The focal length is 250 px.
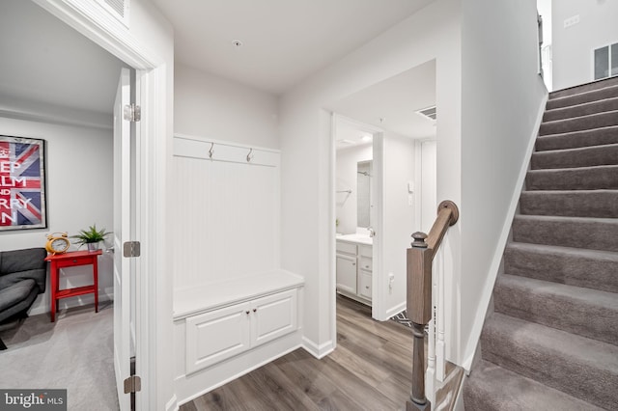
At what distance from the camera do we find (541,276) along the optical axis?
160 cm

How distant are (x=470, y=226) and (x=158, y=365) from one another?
200 cm

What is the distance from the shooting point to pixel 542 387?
1.19m

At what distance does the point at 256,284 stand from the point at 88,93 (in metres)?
2.75

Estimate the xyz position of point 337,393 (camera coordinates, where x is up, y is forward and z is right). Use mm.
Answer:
(-1351, 1788, 205)

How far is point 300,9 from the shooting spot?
5.09ft

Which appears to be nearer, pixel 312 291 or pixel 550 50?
pixel 312 291

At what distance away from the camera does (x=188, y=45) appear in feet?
6.22

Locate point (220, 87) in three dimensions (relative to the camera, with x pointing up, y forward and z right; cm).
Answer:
(112, 234, -83)

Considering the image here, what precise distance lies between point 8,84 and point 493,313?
4.71 metres

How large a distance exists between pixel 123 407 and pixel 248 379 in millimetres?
799

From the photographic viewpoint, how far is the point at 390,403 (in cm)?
168

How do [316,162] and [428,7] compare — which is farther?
[316,162]

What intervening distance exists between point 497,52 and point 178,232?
9.24 feet

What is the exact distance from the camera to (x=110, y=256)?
3461 mm

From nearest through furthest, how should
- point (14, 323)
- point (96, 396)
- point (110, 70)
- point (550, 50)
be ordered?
point (96, 396)
point (110, 70)
point (14, 323)
point (550, 50)

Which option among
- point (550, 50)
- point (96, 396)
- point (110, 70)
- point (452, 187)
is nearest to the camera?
point (452, 187)

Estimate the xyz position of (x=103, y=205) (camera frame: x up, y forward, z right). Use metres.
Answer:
(-0.01, 3.47, -2.86)

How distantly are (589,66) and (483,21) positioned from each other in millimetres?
4627

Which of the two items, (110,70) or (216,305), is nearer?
(216,305)

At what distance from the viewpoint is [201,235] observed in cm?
221

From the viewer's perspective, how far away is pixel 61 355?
2.21m

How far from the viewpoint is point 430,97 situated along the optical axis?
2.03 metres
